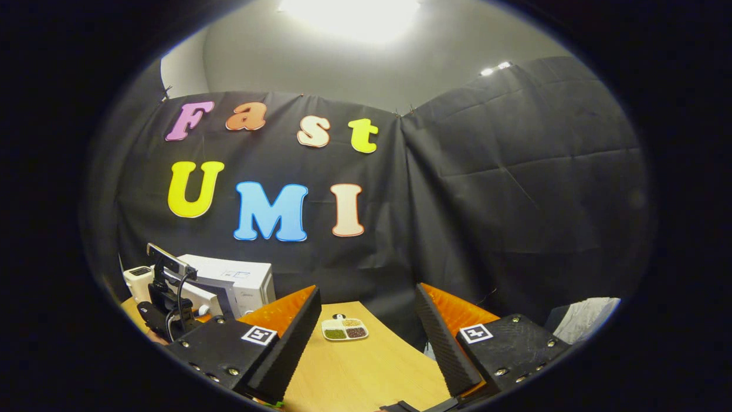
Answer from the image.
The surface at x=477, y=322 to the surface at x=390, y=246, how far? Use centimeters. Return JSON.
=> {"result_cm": 91.9}
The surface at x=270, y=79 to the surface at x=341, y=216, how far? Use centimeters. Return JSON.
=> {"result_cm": 158.3}
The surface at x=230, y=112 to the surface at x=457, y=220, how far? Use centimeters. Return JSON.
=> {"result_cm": 136.2}
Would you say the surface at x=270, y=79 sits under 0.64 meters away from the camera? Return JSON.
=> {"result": false}
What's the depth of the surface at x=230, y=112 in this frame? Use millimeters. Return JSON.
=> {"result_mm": 730}
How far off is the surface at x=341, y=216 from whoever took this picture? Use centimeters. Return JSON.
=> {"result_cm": 93.8}
